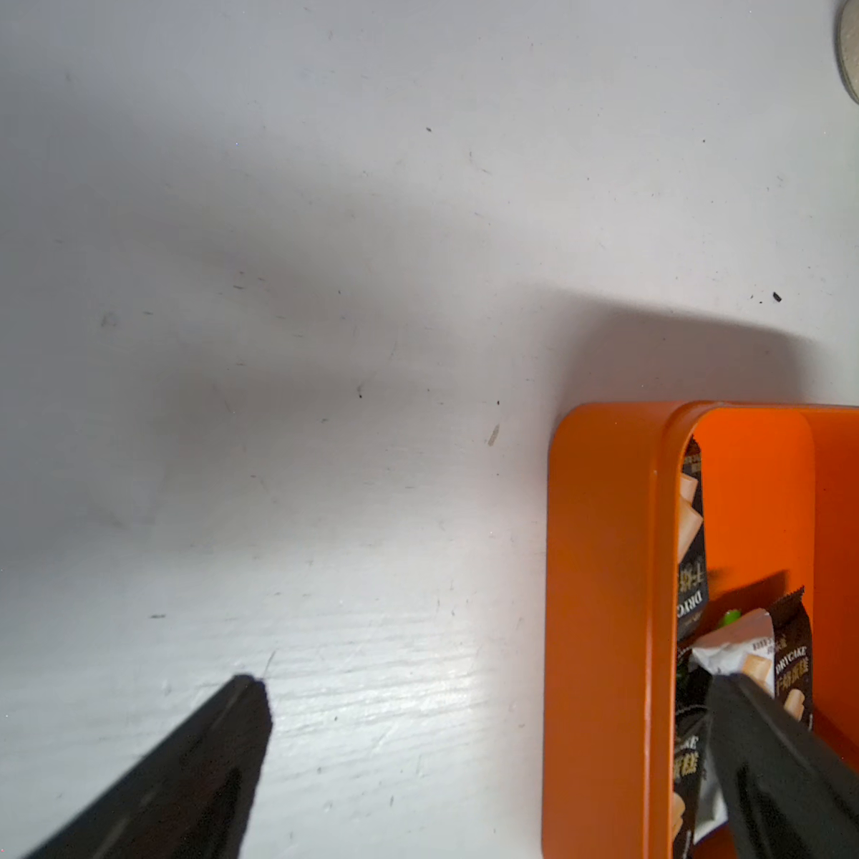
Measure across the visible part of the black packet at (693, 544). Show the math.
Actual span ~ 7.0 cm
Opposite edges: (691, 634), (697, 443)
Span in pixels = sqrt((697 - 691)**2 + (634 - 443)**2) = 191 px
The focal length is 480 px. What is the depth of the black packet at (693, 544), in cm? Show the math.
Depth = focal length * actual span / span in pixels = 480 * 7.0 / 191 = 17.6 cm
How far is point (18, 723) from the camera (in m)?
0.12
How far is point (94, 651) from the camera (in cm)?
12.3
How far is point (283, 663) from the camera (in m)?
0.14
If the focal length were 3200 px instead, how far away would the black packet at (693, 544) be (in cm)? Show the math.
Depth = focal length * actual span / span in pixels = 3200 * 7.0 / 191 = 117.3 cm
